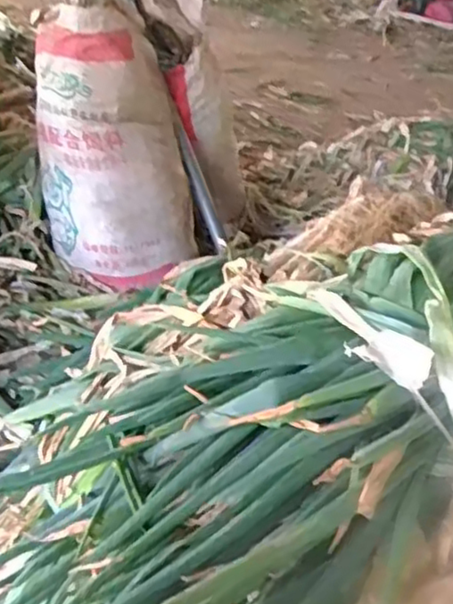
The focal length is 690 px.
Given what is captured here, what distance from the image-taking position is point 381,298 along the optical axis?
2.499 feet

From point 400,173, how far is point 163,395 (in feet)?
5.42

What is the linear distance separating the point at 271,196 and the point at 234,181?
0.817 ft

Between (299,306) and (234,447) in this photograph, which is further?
(299,306)

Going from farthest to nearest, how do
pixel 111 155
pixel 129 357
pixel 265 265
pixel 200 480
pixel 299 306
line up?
pixel 111 155
pixel 265 265
pixel 129 357
pixel 299 306
pixel 200 480

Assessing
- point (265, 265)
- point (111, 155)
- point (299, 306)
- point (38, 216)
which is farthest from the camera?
point (38, 216)

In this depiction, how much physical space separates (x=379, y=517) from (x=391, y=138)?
1.82 meters

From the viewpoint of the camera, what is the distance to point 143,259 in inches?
69.13

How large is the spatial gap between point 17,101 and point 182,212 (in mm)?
655

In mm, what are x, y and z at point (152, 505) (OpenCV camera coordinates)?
(-69, 190, 644)

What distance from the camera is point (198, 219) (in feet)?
6.42

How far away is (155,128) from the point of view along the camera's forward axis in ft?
5.45

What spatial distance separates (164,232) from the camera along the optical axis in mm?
1735

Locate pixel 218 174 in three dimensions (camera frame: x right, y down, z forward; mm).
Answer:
(-23, -379, 2054)

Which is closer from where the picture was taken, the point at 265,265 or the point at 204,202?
the point at 265,265

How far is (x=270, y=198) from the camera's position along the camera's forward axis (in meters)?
2.33

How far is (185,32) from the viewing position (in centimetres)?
189.0

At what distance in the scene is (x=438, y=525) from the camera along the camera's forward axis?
2.129 ft

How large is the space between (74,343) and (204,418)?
3.151 ft

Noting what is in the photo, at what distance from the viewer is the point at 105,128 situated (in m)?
1.63

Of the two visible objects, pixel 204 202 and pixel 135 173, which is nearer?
pixel 135 173

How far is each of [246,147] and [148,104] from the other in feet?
3.99

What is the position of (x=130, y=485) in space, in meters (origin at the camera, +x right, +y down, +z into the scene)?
(-0.096, 0.183, 0.685)
